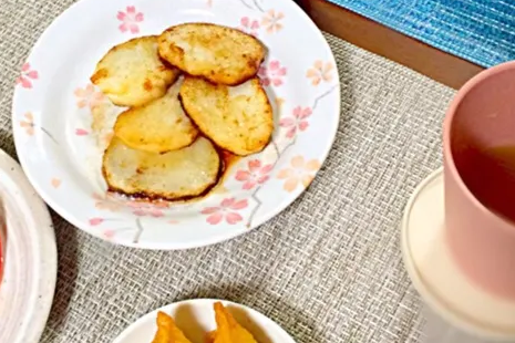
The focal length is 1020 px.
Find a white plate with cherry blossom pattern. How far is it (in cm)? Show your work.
Position in the image: (90, 117)
Edge pixels: (14, 131), (338, 82)
Apparent size = sqrt((338 - 14)^2 + (131 - 82)^2) = 328 px
Physical size: about 19.9 cm
Distance = focal length * physical size / apparent size = 1020 * 19.9 / 328 = 61.9 cm
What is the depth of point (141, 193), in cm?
58.8
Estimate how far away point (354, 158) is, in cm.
61.9
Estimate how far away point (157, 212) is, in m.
0.582
